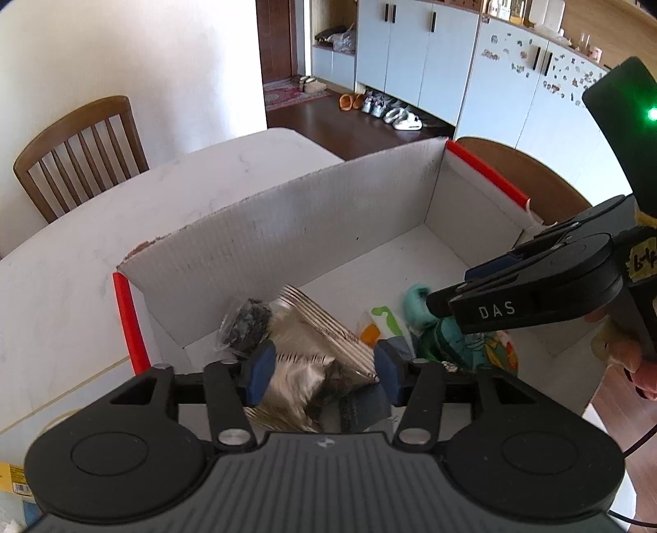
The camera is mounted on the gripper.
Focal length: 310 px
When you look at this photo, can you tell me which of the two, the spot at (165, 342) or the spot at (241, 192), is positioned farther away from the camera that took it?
The spot at (241, 192) is the more distant one.
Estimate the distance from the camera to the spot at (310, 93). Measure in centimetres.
The spot at (310, 93) sits about 236.0 cm away.
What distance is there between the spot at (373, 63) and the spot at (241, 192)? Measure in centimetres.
It comes to 217.4 cm.
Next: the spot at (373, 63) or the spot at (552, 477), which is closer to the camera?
The spot at (552, 477) is closest.
